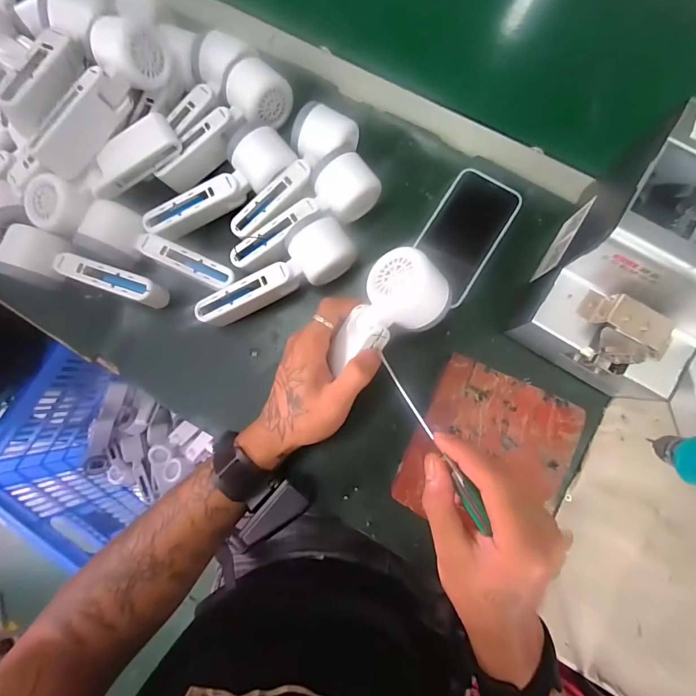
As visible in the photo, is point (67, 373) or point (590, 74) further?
point (67, 373)

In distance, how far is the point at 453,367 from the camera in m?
0.343

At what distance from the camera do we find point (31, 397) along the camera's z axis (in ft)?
2.439

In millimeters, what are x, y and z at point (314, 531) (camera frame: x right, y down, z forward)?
(-44, 242, 513)

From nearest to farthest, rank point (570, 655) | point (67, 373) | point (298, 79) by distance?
point (570, 655)
point (298, 79)
point (67, 373)

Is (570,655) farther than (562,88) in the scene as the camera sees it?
No

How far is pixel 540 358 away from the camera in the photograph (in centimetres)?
37.3

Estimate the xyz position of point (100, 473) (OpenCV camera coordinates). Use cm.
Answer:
(-58.8, 29.4, 93.0)

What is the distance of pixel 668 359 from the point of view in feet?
0.948

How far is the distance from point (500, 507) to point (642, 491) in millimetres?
225

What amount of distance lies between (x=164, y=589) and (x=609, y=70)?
69.1 cm

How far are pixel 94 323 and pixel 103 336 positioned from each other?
0.66 inches

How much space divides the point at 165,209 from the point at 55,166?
0.103m

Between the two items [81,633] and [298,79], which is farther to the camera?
[298,79]

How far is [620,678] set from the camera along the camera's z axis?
339 millimetres

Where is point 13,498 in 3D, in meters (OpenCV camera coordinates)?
(-0.601, 0.268, 0.711)

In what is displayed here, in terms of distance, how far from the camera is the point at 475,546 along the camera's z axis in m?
0.248

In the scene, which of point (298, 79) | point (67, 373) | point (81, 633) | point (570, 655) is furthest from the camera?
point (67, 373)

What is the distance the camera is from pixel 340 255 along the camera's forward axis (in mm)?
361

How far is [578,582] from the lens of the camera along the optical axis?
349 millimetres

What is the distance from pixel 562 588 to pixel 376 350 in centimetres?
27.9

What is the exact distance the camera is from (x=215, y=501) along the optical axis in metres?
0.327

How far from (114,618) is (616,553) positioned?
1.414ft
